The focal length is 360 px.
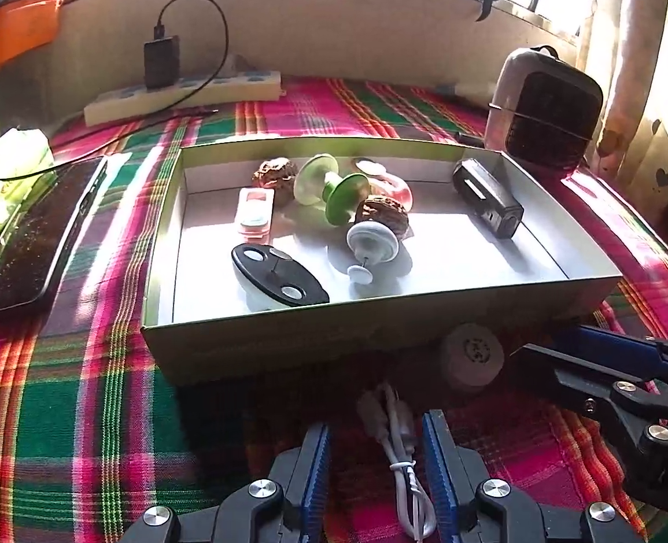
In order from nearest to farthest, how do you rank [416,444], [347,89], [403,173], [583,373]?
[583,373] < [416,444] < [403,173] < [347,89]

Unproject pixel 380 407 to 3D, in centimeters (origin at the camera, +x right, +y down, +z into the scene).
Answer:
(1.7, 5.1, 12.7)

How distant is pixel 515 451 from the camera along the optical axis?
0.12m

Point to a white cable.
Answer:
[405, 457]

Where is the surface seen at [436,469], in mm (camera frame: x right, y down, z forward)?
(27, 52, 81)

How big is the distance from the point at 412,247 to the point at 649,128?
84.5cm

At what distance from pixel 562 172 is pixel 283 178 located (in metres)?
0.31

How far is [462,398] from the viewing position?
0.14m

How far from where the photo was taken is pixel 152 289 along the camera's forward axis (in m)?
0.12

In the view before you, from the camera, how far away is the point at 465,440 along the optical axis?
123 mm

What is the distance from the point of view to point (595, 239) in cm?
26.4

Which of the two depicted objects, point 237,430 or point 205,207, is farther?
point 205,207

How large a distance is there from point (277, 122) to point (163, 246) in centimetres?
23.4

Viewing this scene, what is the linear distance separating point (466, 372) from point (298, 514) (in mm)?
89

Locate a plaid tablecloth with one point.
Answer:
(58, 435)

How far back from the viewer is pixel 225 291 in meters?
0.17

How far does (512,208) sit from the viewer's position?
21.1 cm

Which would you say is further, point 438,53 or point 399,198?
point 438,53

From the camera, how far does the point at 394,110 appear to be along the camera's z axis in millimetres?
424
